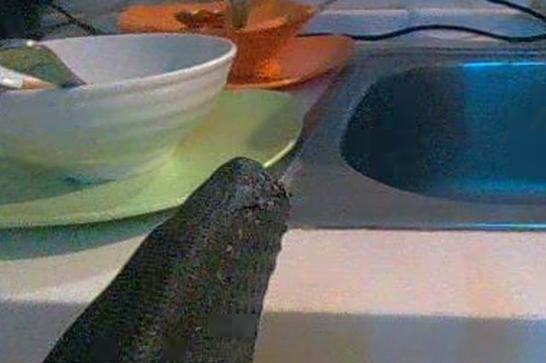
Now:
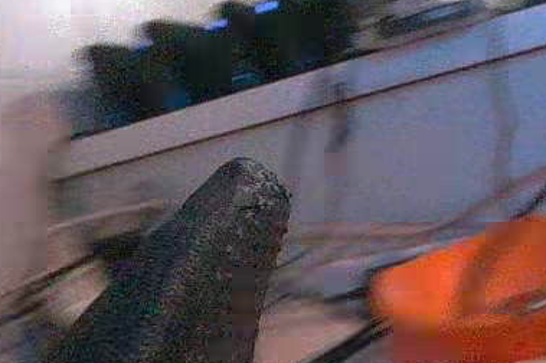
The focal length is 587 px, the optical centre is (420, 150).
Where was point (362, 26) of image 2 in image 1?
out of view
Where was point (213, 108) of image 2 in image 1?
out of view
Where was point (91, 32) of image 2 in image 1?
out of view
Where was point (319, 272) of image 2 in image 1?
[104, 13]
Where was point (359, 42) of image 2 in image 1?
out of view
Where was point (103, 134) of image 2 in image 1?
out of view
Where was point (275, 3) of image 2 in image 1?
out of view
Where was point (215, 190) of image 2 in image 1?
on the gripper
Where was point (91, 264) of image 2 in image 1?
out of view
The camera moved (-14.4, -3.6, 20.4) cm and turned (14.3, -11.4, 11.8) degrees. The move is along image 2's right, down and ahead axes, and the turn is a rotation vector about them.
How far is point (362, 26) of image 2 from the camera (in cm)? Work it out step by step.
In image 1: out of view, so can't triangulate
Estimated depth: about 59.6 cm
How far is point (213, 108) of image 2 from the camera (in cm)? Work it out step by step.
In image 1: out of view, so can't triangulate
Estimated depth: about 58.8 cm
